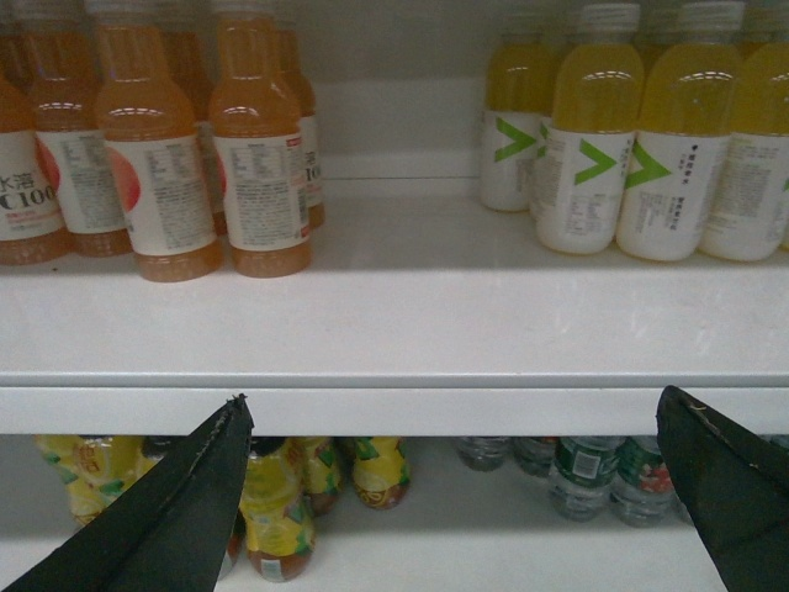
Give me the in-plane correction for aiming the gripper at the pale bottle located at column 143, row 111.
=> Left 18.2 cm and up 1.6 cm
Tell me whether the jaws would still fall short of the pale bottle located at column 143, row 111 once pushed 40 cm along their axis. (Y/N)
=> N
